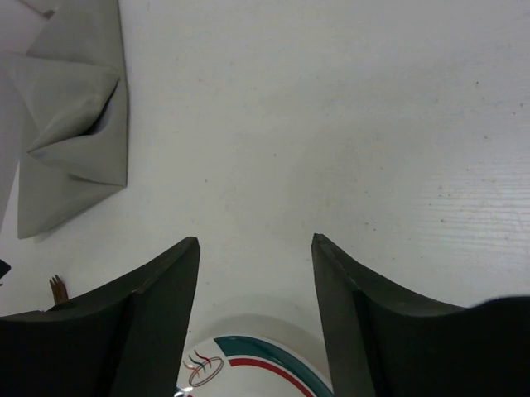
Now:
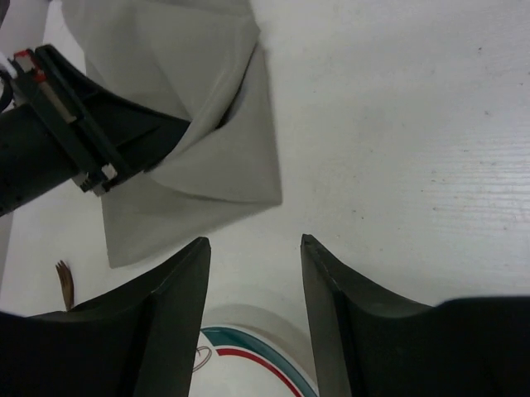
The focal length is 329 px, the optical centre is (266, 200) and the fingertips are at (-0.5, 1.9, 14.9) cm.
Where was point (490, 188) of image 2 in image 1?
[492, 203]
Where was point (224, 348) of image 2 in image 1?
[237, 358]
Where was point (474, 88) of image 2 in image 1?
[473, 116]
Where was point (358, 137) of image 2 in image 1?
[359, 156]
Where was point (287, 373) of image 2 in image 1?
[305, 379]
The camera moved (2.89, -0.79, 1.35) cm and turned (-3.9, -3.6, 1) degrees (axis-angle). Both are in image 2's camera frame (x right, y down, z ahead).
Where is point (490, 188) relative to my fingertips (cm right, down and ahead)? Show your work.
In image 1: (492, 203)
Lens distortion: small
Corrected for the turn = (492, 203) rotated by (3.9, 3.6, -1) degrees = (524, 176)
Disparity in x = 524 - 490 = 34 px
Pixels from centre = 524 - 266 = 258 px
Depth = (focal length * move right - pixels from centre * move ahead) / disparity = (329 * 2.89 - 258 * 1.35) / 34 = (950.81 - 348.3) / 34 = 602.51 / 34 = 17.7 cm
Right of the camera: about 12.2 cm
Down from the camera: about -0.7 cm
Offset = (right, down, depth) - fingertips = (12.2, -0.7, 17.7) - (-0.5, 1.9, 14.9) = (12.7, -2.6, 2.8) cm
Between the fingers? no
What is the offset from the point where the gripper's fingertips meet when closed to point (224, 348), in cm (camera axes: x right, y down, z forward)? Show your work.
In image 1: (237, 358)
Lens distortion: small
Corrected for the turn = (237, 358) rotated by (3.9, 3.6, -1) degrees = (261, 331)
Disparity in x = 261 - 224 = 37 px
Pixels from centre = 261 - 266 = -5 px
Depth = (focal length * move right - pixels from centre * move ahead) / disparity = (329 * 2.89 - (-5) * 1.35) / 37 = (950.81 - (-6.75)) / 37 = 957.56 / 37 = 25.9 cm
Right of the camera = (x - centre x) * depth / focal length = (224 - 266) * 25.9 / 329 = -3.3 cm
Down from the camera = (y - centre y) * depth / focal length = (348 - 200) * 25.9 / 329 = 11.7 cm
Offset = (right, down, depth) - fingertips = (-3.3, 11.7, 25.9) - (-0.5, 1.9, 14.9) = (-2.8, 9.8, 11.0) cm
Between the fingers? no
